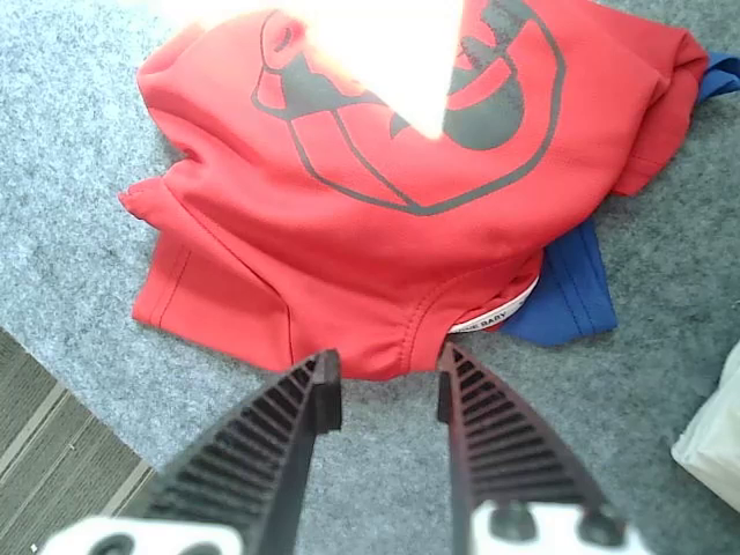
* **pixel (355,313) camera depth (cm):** 24
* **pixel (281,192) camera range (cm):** 22
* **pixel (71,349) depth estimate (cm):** 30
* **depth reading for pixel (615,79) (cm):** 21
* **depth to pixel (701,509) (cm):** 25
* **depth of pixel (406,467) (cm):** 27
